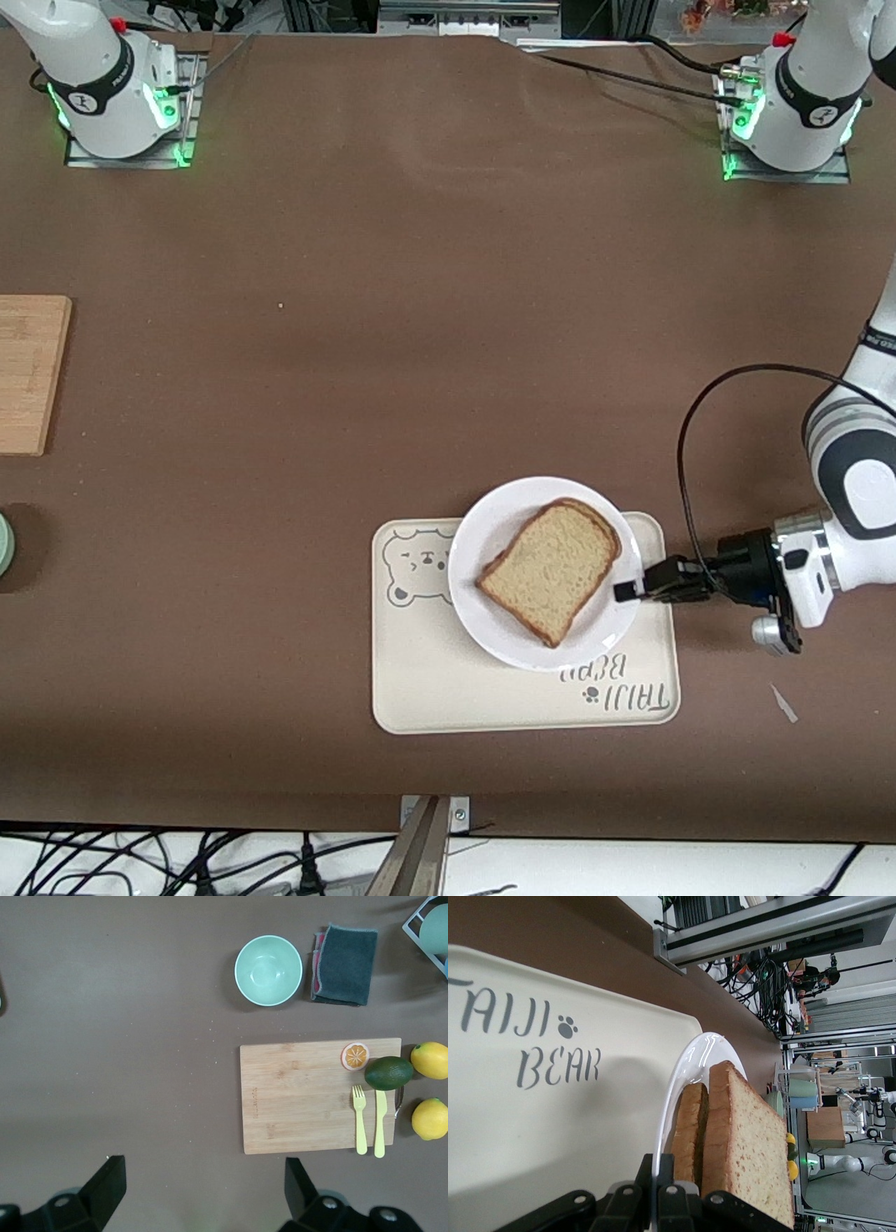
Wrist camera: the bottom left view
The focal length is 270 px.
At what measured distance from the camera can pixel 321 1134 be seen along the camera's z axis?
1.905 ft

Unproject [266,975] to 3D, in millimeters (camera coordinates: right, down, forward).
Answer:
(77, -171, 515)

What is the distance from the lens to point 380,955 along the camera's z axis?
523 mm

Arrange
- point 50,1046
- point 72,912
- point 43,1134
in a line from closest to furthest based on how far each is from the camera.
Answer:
1. point 72,912
2. point 50,1046
3. point 43,1134

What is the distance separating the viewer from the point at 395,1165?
610mm

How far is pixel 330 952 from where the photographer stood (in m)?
0.502

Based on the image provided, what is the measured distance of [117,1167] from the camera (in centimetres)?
13.9

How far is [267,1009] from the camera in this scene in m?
0.539

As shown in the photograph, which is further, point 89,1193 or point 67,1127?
point 67,1127

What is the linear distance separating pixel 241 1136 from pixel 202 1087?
0.139m

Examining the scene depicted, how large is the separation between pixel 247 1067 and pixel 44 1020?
41.6 cm

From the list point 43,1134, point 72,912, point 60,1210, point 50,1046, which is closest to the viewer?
point 60,1210

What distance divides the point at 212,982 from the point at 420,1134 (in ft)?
1.738

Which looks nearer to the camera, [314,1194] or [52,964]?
[314,1194]

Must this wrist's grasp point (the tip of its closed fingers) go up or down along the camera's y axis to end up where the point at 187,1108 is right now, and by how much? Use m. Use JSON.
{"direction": "down", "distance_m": 0.034}

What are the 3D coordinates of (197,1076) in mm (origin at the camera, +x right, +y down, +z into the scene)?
(-58, 24, 563)

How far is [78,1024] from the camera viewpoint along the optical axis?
1.768 feet

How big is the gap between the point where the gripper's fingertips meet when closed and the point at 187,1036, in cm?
40.7

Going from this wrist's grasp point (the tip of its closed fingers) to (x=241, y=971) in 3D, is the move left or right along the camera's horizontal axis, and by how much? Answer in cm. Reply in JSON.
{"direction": "right", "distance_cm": 4.1}

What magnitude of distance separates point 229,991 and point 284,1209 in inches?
19.88

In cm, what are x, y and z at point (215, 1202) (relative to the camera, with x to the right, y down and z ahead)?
(-2.4, 31.8, 62.1)

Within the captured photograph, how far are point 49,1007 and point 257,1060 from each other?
1.403 ft

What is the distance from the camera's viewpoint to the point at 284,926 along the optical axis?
51.1 centimetres

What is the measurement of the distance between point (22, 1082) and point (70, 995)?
212 millimetres

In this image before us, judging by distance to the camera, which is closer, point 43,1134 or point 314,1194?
point 314,1194

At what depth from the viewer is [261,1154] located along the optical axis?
23.59 inches

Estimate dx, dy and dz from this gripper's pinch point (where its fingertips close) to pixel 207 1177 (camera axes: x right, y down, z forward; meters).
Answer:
(-0.028, 0.194, 0.445)
